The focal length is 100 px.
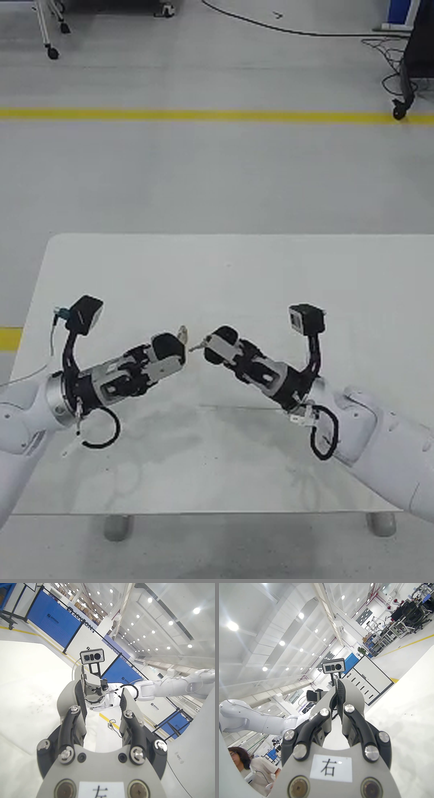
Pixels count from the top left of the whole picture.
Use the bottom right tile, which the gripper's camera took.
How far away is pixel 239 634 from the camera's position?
2.712 metres

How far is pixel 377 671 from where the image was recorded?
2055mm

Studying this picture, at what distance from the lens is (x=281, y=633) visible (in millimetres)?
3542

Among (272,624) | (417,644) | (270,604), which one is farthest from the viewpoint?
(272,624)

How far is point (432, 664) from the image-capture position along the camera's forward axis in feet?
1.020

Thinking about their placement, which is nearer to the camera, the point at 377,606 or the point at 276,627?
the point at 276,627

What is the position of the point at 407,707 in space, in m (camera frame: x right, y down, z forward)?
(0.263, 0.055, 0.293)

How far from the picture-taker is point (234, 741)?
440.0 centimetres

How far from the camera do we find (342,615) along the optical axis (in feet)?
16.690

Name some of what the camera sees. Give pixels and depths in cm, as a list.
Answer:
- white counter (404, 745): 21.9 cm

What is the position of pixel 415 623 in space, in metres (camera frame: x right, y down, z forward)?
(3.569, -2.677, 3.310)

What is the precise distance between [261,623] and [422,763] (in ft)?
13.834

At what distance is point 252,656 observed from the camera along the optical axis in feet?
11.103

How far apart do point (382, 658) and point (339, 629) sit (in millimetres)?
3223

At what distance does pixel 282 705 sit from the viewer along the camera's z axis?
5.339 meters

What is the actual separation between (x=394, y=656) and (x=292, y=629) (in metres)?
4.288

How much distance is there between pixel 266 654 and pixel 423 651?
492.5cm

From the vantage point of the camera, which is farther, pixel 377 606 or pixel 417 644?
pixel 377 606
